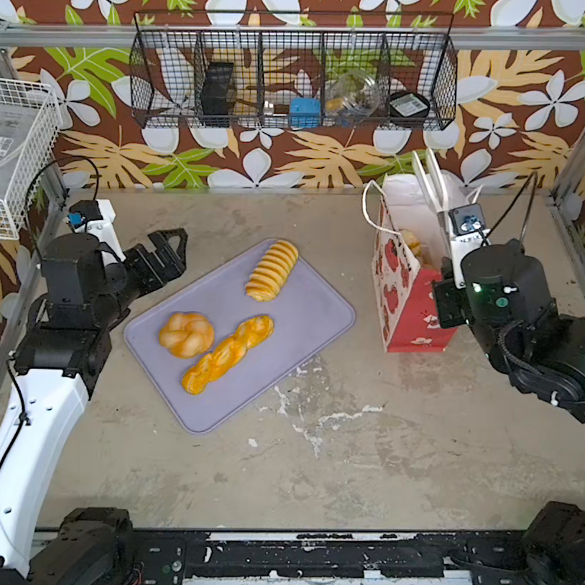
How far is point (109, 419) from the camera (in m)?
0.893
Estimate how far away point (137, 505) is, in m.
0.807
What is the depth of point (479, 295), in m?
0.496
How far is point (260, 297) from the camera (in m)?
1.028
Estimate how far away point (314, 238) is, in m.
1.159
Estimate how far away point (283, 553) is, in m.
0.767
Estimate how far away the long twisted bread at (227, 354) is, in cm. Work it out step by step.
Physical span ≈ 20.3 cm
Endpoints: (185, 392), (269, 315)
Span in the image = sqrt((269 - 185)^2 + (392 - 315)^2) = 114 px
Focal length ≈ 530 px
Depth = focal length * physical span / span in the image = 530 * 20.3 / 114 = 94.4 cm
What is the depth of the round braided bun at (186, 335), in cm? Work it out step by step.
Physical span ≈ 9.9 cm
Endpoints: (159, 335), (213, 335)
Span in the image = 213 - 159 = 54 px
Depth = focal length * physical span / span in the image = 530 * 9.9 / 54 = 97.2 cm
